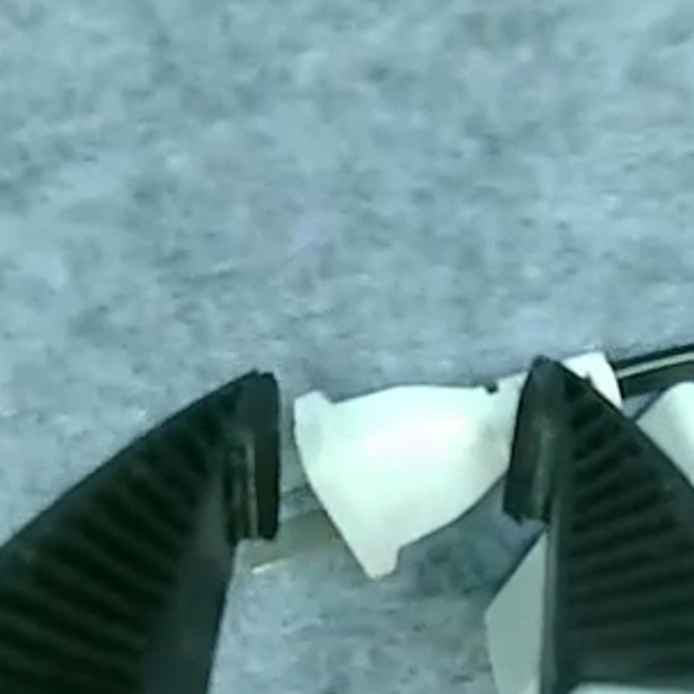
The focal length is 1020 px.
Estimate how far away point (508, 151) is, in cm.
13.6
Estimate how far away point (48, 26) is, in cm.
12.8
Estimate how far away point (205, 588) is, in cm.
10.6
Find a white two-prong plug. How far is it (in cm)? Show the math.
Location: (385, 490)
Edge pixels: (406, 388), (420, 537)
Span in the image = sqrt((420 - 406)**2 + (537 - 388)**2) = 150 px
True span ~ 2.2 cm
Depth = focal length * true span / span in the image = 1020 * 2.2 / 150 = 15.0 cm
